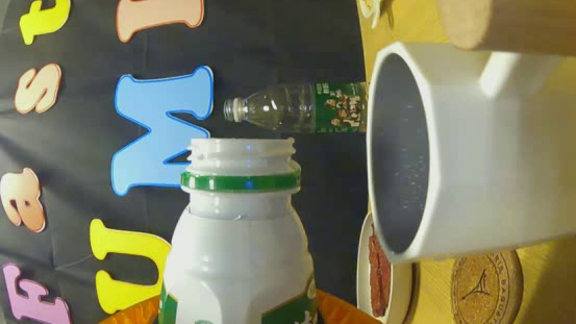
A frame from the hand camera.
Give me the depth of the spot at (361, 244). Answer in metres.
around 0.406 metres
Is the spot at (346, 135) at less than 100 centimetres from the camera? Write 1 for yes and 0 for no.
1
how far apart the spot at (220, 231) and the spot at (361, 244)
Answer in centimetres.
around 34.4 centimetres
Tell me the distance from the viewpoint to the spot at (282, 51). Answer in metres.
around 0.793 metres
